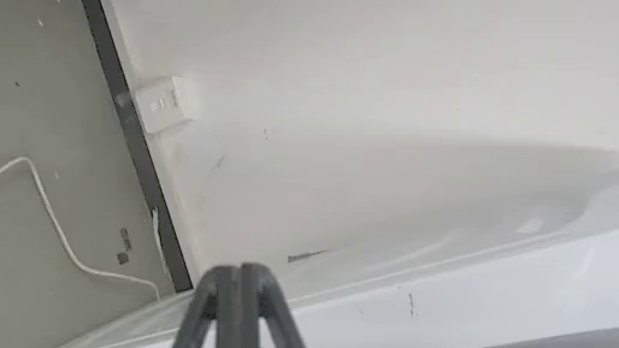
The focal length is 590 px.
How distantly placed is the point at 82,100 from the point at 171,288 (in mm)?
404

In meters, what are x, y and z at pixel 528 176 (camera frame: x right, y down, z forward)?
(0.373, 0.008, 1.057)

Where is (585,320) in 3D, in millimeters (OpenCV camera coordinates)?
(256, 138, 558)

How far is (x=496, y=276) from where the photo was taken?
58.1 centimetres

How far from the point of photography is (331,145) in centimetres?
114.4

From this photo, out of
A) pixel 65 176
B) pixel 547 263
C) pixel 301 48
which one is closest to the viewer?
pixel 547 263

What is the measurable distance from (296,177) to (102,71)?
1.518 feet

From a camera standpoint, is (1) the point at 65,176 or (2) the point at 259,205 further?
(2) the point at 259,205

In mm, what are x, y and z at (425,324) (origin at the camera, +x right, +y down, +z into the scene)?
(117, 154, 595)

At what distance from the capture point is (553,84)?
1057 millimetres

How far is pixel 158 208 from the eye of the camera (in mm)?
1198

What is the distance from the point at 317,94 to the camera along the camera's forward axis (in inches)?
45.55

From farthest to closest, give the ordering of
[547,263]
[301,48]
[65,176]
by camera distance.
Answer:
[301,48]
[65,176]
[547,263]

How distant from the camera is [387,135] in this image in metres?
1.116

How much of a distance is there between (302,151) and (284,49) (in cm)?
20.1

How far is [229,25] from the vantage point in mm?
1220

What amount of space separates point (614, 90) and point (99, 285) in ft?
3.015

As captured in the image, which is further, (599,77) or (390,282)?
(599,77)

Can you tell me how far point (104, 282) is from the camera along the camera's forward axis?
960 mm

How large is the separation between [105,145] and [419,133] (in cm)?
59.3

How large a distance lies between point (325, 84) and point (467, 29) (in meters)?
0.265

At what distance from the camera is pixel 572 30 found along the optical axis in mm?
1055
